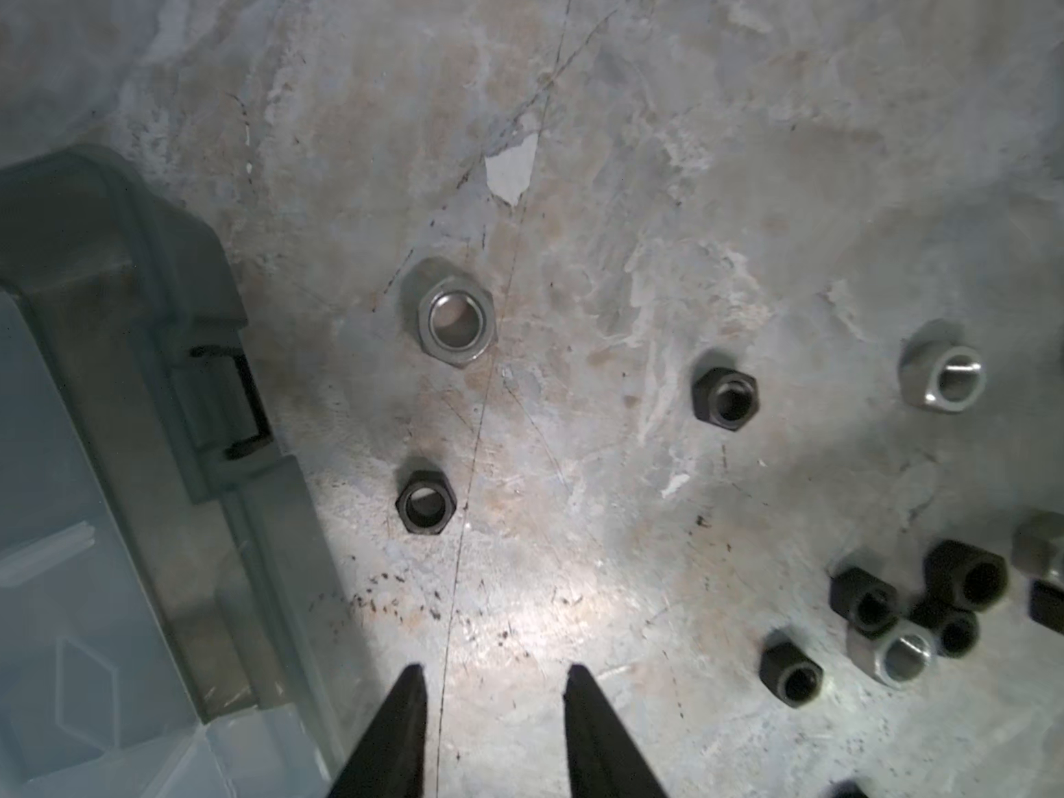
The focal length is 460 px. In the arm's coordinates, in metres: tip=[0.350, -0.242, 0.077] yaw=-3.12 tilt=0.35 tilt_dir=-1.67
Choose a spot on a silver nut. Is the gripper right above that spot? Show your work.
Silver nut: at (940, 375)
Going straight down, the gripper lands at: (482, 552)
Gap right in the picture ≈ 0.157 m
Gap up in the picture ≈ 0.057 m
Picture right, in the arm's axes = (cos(yaw), sin(yaw)) = (cos(-3.12), sin(-3.12)) = (-1.000, -0.022)
Picture up, in the arm's axes = (-sin(yaw), cos(yaw)) = (0.022, -1.000)
Move = gap right × picture right + gap up × picture up = 0.157 × (-1.000, -0.022) + 0.057 × (0.022, -1.000) = (-0.156, -0.060) m
New position = tip + move = (0.350, -0.242) + (-0.156, -0.060) = (0.194, -0.302) m
Length of the move = √((-0.156)² + (-0.060)²) = 0.167 m
Lined up (within 0.02 m)? 0.167 ≥ 0.02, so no
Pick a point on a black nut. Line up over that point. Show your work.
Black nut: at (726, 395)
Going straight down, the gripper lands at: (482, 552)
Gap right in the picture ≈ 0.082 m
Gap up in the picture ≈ 0.050 m
Picture right, in the arm's axes = (cos(yaw), sin(yaw)) = (cos(-3.12), sin(-3.12)) = (-1.000, -0.022)
Picture up, in the arm's axes = (-sin(yaw), cos(yaw)) = (0.022, -1.000)
Move = gap right × picture right + gap up × picture up = 0.082 × (-1.000, -0.022) + 0.050 × (0.022, -1.000) = (-0.081, -0.052) m
New position = tip + move = (0.350, -0.242) + (-0.081, -0.052) = (0.269, -0.294) m
Length of the move = √((-0.081)² + (-0.052)²) = 0.096 m
Lined up to begin with (within 0.02 m)? 0.096 ≥ 0.02, so no
